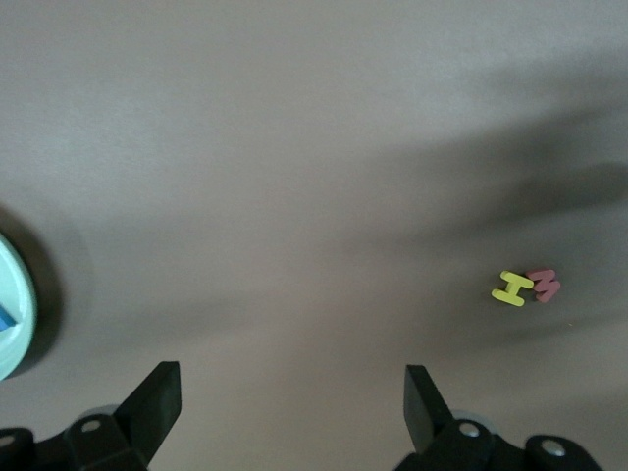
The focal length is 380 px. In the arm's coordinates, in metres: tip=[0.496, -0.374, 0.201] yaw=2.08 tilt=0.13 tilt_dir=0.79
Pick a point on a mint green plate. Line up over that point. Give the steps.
Mint green plate: pixel (18, 301)
Spot straight below the gripper: (298, 259)
Error right in the picture ≈ -0.268 m
Error up in the picture ≈ -0.033 m
Picture right, in the arm's axes = (cos(yaw), sin(yaw)) = (cos(2.08), sin(2.08)) = (-0.487, 0.873)
Picture up, in the arm's axes = (-sin(yaw), cos(yaw)) = (-0.873, -0.487)
Move = error right × picture right + error up × picture up = -0.268 × (-0.487, 0.873) + (-0.033) × (-0.873, -0.487) = (0.159, -0.218) m
Goal = tip + move = (0.496, -0.374) + (0.159, -0.218) = (0.655, -0.592) m
Distance to move = √(0.159² + (-0.218)²) = 0.270 m
Lined up before the move (within 0.02 m)? 0.270 ≥ 0.02, so no
